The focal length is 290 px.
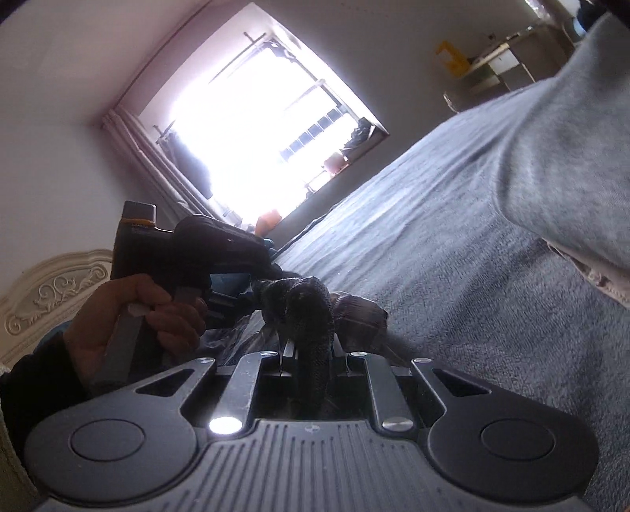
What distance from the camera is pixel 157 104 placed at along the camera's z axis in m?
2.128

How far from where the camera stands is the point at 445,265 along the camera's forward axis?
23.4 cm

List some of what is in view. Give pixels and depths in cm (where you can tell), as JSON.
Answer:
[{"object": "bright window", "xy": [267, 130]}, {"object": "bed", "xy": [452, 275], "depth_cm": 21.2}, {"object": "grey sleeve", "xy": [570, 157]}, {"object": "carved headboard", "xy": [51, 295]}]

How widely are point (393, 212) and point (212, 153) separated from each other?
95.73 inches

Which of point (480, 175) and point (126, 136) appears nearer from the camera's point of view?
point (480, 175)

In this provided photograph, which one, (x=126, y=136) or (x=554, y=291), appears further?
(x=126, y=136)

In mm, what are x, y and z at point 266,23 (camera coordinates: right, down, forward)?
(-411, -2197, 1894)

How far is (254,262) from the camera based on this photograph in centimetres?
26.2

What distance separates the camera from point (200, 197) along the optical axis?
2.215 m

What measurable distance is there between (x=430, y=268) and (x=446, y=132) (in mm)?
875

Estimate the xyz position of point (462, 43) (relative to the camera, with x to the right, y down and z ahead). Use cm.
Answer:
(110.5, -168.8, 147.2)

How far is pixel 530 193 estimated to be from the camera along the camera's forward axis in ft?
0.657

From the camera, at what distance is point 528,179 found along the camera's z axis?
0.222 m

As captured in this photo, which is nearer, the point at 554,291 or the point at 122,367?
the point at 554,291

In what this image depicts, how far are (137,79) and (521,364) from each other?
3069 mm

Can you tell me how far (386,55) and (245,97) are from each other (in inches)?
54.38

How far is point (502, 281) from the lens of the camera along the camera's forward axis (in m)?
0.157

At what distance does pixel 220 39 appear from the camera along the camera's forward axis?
188.8 cm
